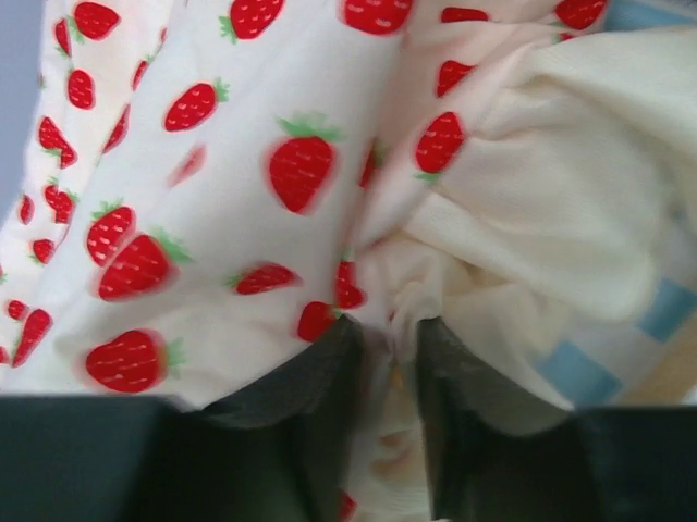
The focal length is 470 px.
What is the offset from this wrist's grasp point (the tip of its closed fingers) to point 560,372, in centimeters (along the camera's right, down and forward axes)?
(6.6, 2.1, 1.9)

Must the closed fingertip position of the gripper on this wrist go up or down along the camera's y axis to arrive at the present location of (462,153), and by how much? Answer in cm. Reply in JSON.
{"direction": "up", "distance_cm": 4.9}

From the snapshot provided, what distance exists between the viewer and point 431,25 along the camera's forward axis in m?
0.134

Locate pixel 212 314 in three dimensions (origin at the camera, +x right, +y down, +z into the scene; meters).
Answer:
(-0.034, 0.014, 0.122)

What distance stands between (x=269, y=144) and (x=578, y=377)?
135mm

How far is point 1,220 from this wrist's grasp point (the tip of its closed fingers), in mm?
577

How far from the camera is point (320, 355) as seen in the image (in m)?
0.105

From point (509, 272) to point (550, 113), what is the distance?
45 millimetres

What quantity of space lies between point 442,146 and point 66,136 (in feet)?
0.642

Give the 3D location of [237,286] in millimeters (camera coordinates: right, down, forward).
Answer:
(-27, 6, 119)

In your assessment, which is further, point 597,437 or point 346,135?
point 346,135

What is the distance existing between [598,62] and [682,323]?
0.091 m

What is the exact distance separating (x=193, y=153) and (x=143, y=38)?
0.140m

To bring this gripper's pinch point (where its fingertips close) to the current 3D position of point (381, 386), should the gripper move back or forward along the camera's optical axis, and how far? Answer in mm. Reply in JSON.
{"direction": "back", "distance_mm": 19}

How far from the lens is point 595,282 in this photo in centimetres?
13.8

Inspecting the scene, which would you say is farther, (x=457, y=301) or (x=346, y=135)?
(x=457, y=301)

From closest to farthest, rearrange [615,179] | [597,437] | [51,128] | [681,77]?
[597,437], [681,77], [615,179], [51,128]

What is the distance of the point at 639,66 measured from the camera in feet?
0.341

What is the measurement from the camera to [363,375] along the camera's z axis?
0.418ft

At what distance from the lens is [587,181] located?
4.86 inches

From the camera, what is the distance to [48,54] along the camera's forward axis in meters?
0.253

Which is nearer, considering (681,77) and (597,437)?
(597,437)

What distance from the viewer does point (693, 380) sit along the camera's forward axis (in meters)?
0.122

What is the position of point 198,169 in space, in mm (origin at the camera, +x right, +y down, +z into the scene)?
(-34, -21, 110)

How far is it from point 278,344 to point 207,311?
0.064ft

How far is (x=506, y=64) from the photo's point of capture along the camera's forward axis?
0.381 ft

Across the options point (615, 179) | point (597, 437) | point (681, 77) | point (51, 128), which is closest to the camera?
point (597, 437)
